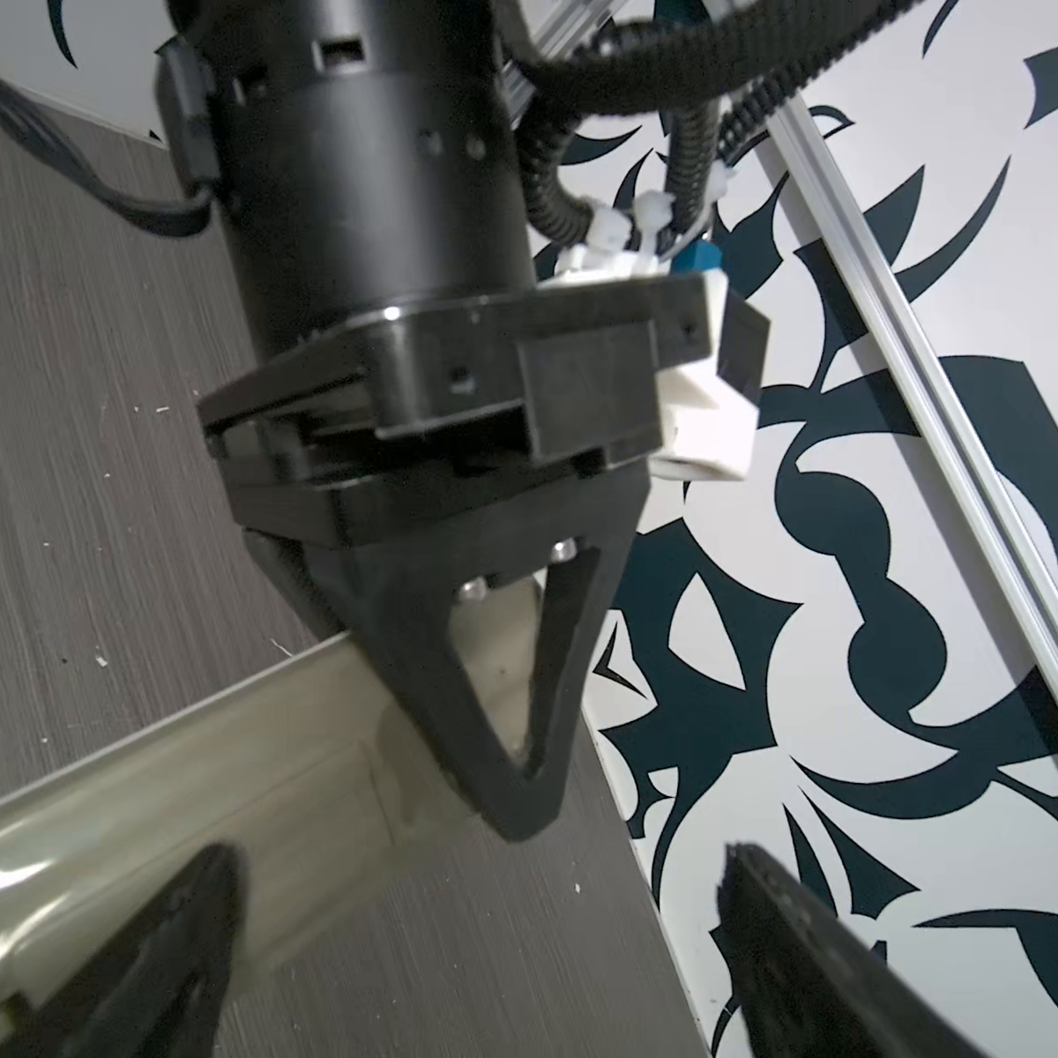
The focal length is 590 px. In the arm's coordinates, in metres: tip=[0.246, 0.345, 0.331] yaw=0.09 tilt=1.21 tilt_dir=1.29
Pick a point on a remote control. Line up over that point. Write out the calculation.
Remote control: at (91, 843)
Going straight down, the gripper lands at: (365, 892)
Gap right in the image ≈ -0.047 m
Gap up in the image ≈ 0.003 m
Image right, in the arm's axes = (cos(yaw), sin(yaw)) = (cos(0.09), sin(0.09)) = (0.996, 0.090)
Image up, in the arm's axes = (-sin(yaw), cos(yaw)) = (-0.090, 0.996)
Move = gap right × image right + gap up × image up = -0.047 × (0.996, 0.090) + 0.003 × (-0.090, 0.996) = (-0.047, -0.001) m
New position = tip + move = (0.246, 0.345) + (-0.047, -0.001) = (0.199, 0.344) m
Distance to move = √((-0.047)² + (-0.001)²) = 0.047 m
Lined up before moving (within 0.02 m)? 0.047 ≥ 0.02, so no
